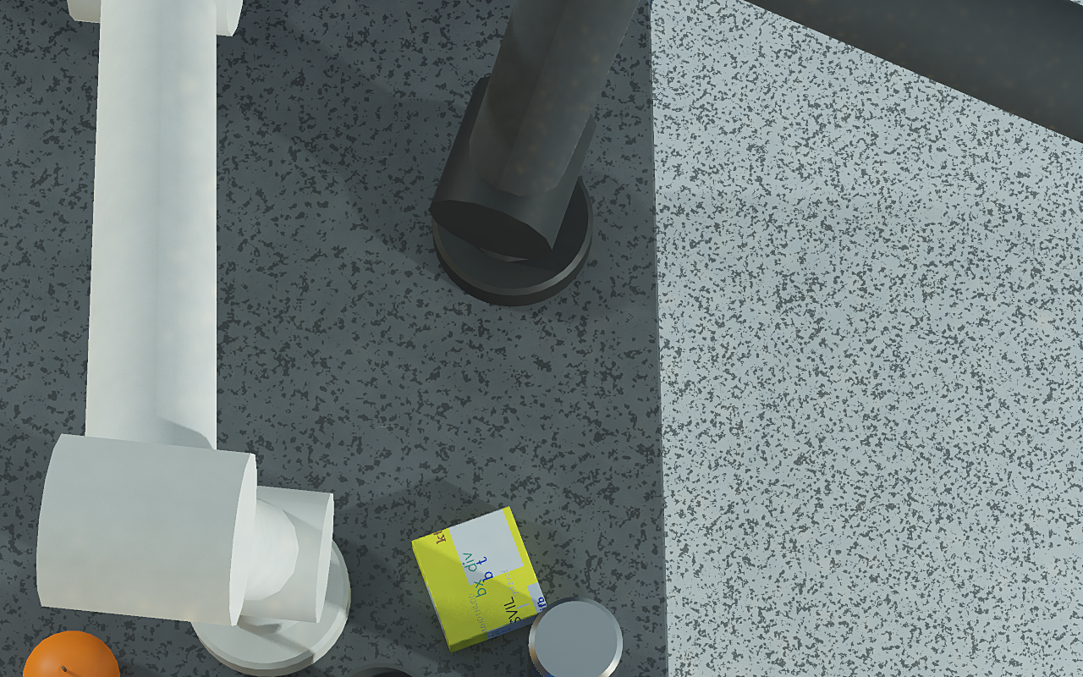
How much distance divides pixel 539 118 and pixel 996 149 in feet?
3.822

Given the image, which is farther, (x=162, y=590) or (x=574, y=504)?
(x=574, y=504)

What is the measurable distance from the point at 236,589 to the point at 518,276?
0.741m

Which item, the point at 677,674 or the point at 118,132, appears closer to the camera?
the point at 118,132

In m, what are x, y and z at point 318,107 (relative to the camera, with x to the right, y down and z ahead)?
(-0.175, -0.181, 2.334)

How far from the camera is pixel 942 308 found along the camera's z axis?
2980 millimetres

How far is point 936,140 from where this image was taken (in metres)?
3.034

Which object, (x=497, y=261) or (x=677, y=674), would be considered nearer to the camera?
(x=497, y=261)

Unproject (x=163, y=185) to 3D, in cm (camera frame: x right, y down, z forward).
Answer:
(-21.3, -8.6, 168.3)

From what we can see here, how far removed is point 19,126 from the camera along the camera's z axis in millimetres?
2326

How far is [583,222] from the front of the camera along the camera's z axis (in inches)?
89.36

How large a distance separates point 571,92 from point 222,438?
48.4 cm

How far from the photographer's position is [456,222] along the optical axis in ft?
7.107

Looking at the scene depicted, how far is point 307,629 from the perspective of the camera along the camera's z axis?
2172mm

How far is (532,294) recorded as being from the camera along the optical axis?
2.259 metres

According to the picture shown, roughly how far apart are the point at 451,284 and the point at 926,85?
0.918m

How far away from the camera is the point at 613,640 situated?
2.083 meters
